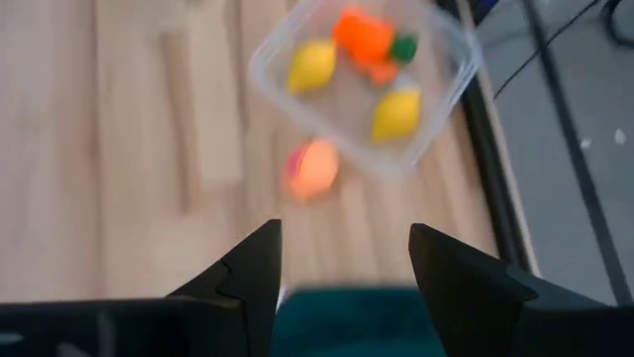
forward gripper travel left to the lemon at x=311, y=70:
0.24 m
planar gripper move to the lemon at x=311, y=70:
0.01 m left, then 0.05 m up
